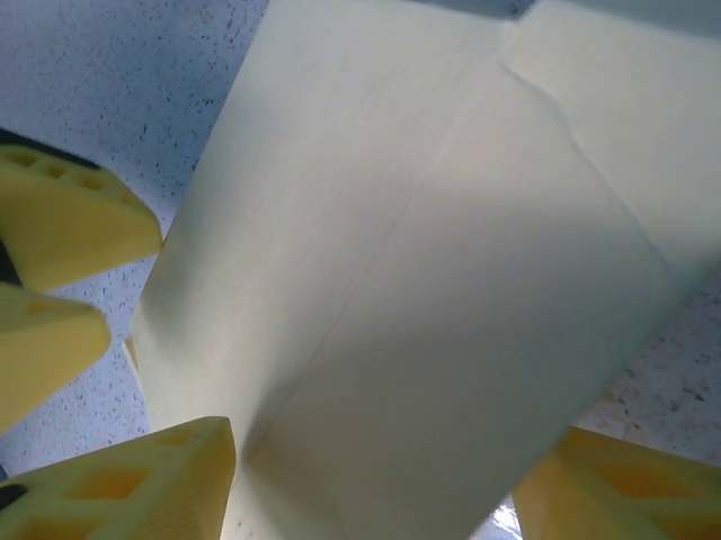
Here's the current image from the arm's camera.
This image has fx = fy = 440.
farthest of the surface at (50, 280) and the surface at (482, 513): the surface at (50, 280)
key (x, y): key not visible
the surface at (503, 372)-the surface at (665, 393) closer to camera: the surface at (503, 372)
